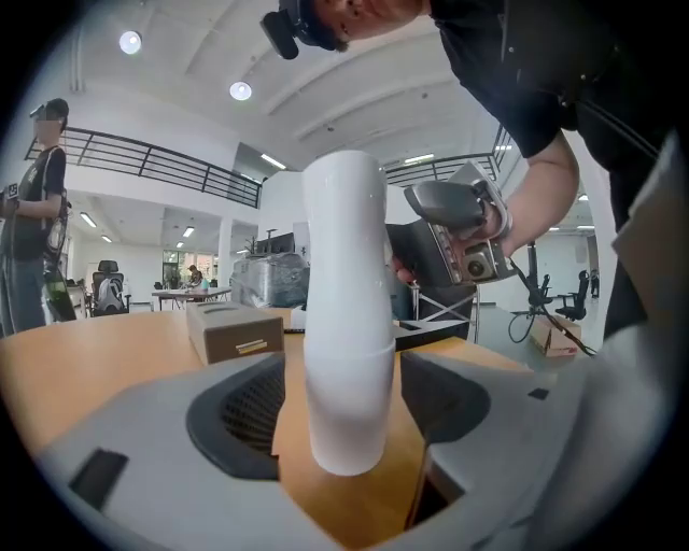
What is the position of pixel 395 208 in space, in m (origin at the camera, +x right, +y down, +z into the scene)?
(0.991, -1.232, 2.929)

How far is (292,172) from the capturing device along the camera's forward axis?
4380mm

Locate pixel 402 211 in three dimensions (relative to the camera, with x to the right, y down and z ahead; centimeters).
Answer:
(109.6, -115.0, 287.1)

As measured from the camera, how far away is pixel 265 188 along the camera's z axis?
16.622 feet

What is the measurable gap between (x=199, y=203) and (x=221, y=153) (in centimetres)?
201.7

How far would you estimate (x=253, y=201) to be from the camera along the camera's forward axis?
519.8cm

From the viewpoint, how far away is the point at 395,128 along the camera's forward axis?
559.8cm

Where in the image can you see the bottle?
(347, 323)

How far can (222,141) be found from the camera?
3831 mm

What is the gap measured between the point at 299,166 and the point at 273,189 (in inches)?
48.25

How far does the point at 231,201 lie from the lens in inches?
172.49

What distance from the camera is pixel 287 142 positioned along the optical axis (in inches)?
231.77

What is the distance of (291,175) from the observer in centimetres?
439.4
